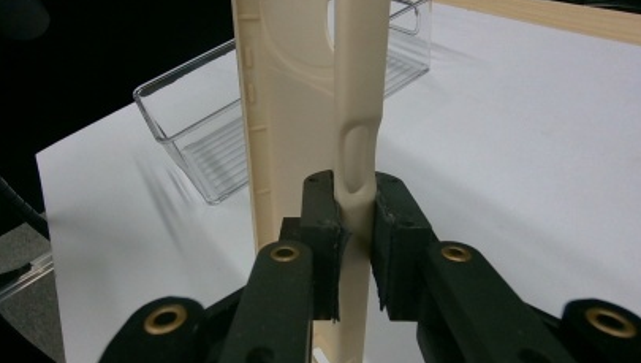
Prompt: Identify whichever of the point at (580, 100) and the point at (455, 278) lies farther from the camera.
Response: The point at (580, 100).

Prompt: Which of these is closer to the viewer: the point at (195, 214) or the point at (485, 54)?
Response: The point at (195, 214).

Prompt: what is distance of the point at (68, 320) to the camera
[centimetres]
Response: 23.4 centimetres.

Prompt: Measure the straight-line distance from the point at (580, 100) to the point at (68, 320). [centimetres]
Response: 41.0 centimetres.

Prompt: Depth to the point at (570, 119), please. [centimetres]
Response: 25.7 centimetres.

